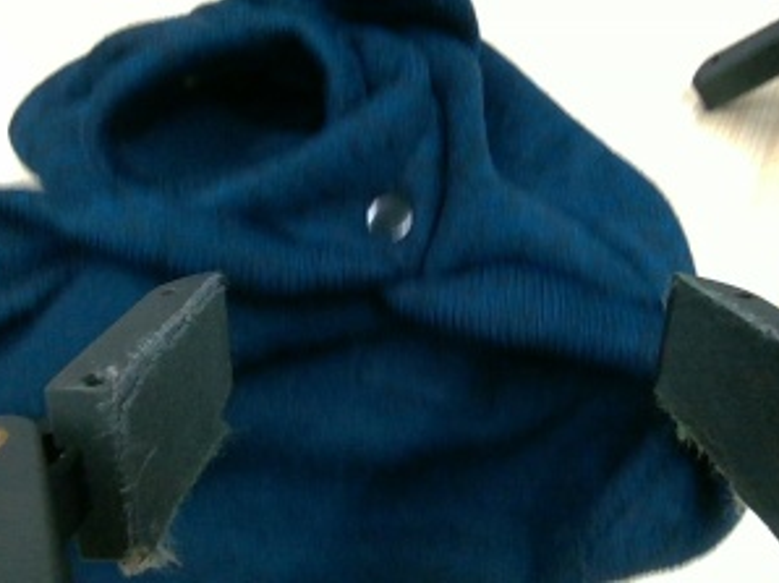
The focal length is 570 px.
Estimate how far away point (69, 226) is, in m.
0.142
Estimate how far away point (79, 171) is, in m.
0.158
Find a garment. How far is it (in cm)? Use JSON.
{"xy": [364, 281], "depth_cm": 13.7}
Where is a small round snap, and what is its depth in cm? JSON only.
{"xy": [390, 218], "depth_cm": 14.3}
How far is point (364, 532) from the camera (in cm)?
14.5
